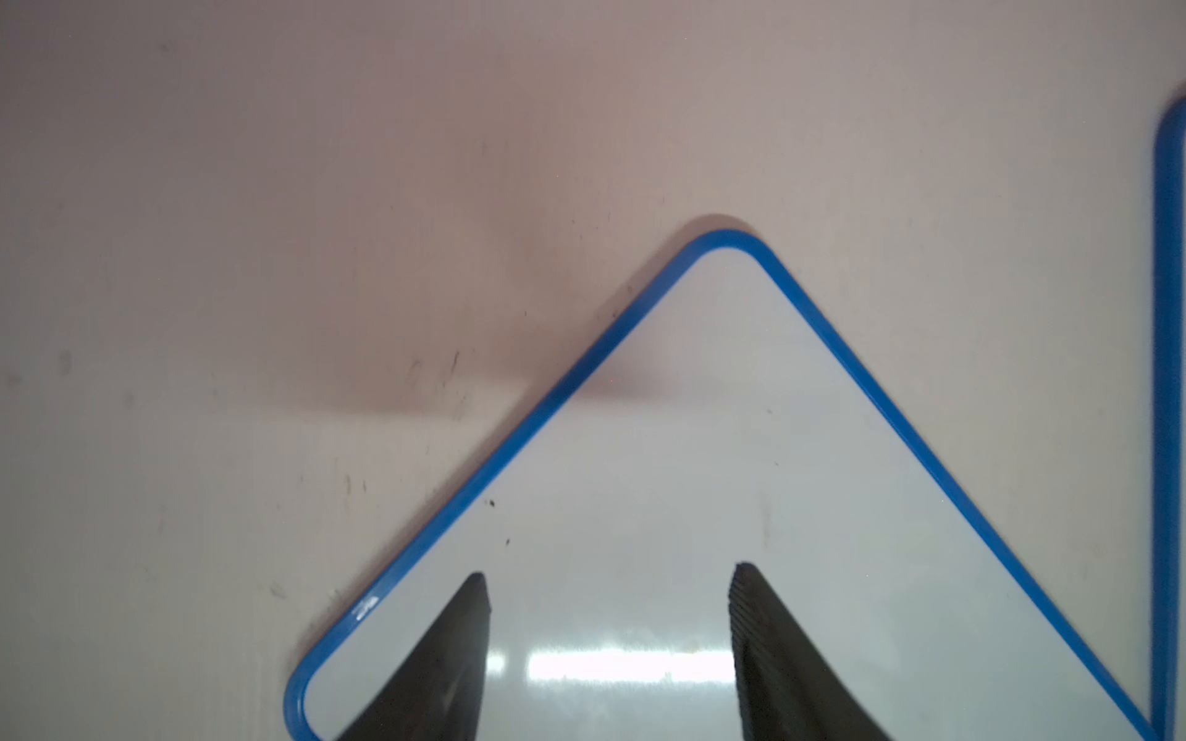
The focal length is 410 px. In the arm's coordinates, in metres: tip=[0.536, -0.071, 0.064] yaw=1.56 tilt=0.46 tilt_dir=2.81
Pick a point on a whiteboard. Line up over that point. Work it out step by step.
Whiteboard: at (718, 443)
Going straight down, the gripper lands at: (574, 516)
Error right in the picture ≈ 0.051 m
Error up in the picture ≈ 0.023 m
Picture right, in the arm's axes = (cos(yaw), sin(yaw)) = (cos(1.56), sin(1.56)) = (0.011, 1.000)
Picture up, in the arm's axes = (-sin(yaw), cos(yaw)) = (-1.000, 0.011)
Move = error right · picture right + error up · picture up = 0.051 · (0.011, 1.000) + 0.023 · (-1.000, 0.011) = (-0.022, 0.051) m
Target = tip + move = (0.536, -0.071) + (-0.022, 0.051) = (0.514, -0.020) m
Distance to move = √((-0.022)² + 0.051²) = 0.056 m
Lined up to begin with (within 0.02 m)? 0.056 ≥ 0.02, so no
